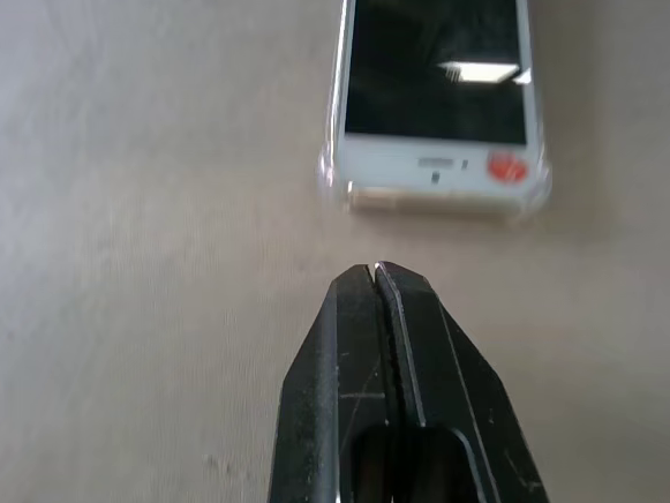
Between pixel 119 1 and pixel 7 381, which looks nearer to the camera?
pixel 7 381

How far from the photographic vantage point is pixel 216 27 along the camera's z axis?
15.5 cm

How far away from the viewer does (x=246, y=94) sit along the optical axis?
14.4 centimetres

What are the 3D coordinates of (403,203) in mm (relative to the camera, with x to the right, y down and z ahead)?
(18, -13, 122)

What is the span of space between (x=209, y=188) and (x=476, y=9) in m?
0.10

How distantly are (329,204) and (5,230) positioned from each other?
96mm

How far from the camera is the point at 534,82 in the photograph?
13.3 centimetres

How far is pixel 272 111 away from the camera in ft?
0.46

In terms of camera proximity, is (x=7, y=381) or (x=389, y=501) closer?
(x=389, y=501)

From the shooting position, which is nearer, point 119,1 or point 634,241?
point 634,241

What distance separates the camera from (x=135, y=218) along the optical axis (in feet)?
0.43

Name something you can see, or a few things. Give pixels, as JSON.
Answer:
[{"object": "clear plastic phone case", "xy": [333, 190]}]

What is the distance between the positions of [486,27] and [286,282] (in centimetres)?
9.6

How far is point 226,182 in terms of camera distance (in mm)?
133

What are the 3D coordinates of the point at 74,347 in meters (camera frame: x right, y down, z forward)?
(-0.069, 0.026, 0.119)

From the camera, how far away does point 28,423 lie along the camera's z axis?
0.370 feet

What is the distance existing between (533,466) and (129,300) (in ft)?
0.35

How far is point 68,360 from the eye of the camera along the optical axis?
0.386ft
